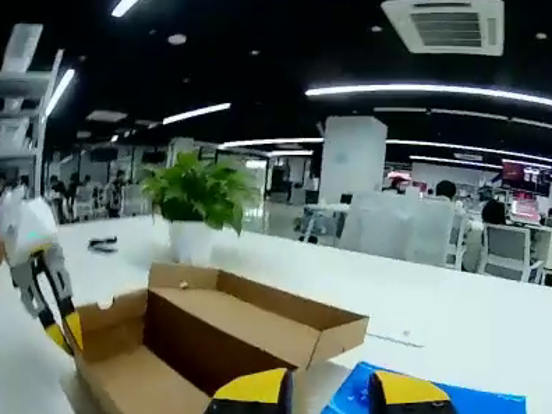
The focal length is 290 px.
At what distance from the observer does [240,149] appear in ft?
18.479

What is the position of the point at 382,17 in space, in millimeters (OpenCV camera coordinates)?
(894, -1804, 2183)

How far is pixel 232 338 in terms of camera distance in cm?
29.7

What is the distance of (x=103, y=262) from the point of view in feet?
2.668

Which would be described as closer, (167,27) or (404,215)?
(404,215)

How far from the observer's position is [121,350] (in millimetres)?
361

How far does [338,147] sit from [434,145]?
188.6 centimetres

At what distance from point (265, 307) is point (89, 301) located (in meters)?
0.406

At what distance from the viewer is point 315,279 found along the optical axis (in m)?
0.781

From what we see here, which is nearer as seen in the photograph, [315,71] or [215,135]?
[315,71]

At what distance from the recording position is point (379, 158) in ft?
18.087

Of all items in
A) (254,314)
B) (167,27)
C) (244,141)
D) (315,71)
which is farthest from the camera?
(244,141)

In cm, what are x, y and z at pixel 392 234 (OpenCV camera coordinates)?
(46.7, 10.8, 111.2)

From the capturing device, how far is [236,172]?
0.897 meters

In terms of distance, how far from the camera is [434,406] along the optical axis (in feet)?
0.211

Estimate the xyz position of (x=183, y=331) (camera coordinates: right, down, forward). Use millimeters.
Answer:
(-127, 158, 347)

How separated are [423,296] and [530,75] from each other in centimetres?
329.9

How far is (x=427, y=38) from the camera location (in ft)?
6.889

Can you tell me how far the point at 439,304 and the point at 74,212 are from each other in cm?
539.4

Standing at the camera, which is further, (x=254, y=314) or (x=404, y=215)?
(x=404, y=215)

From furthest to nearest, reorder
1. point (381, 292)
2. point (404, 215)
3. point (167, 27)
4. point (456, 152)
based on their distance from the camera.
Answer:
1. point (456, 152)
2. point (167, 27)
3. point (404, 215)
4. point (381, 292)

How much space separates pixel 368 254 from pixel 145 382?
1.010 m

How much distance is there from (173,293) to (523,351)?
0.609 meters
